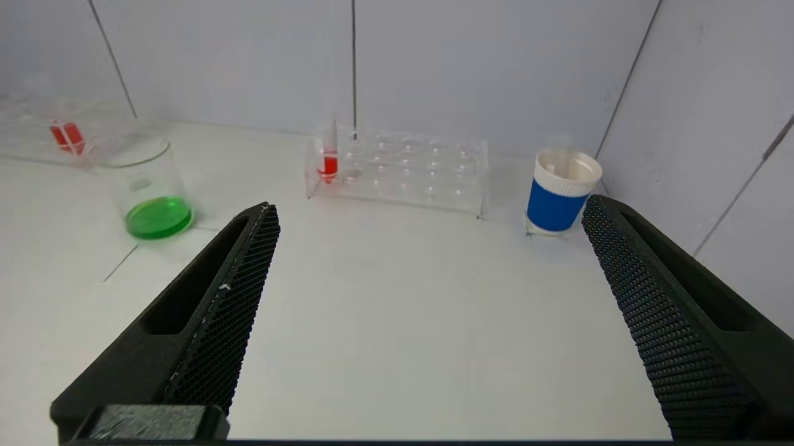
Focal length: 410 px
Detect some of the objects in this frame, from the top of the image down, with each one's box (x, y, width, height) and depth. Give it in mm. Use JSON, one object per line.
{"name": "test tube with red liquid", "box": [318, 120, 20, 64], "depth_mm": 538}
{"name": "test tube with red liquid", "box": [50, 120, 35, 35], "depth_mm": 545}
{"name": "clear beaker with green liquid", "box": [91, 134, 103, 106], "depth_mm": 416}
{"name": "blue and white cup", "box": [526, 149, 76, 87], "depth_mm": 449}

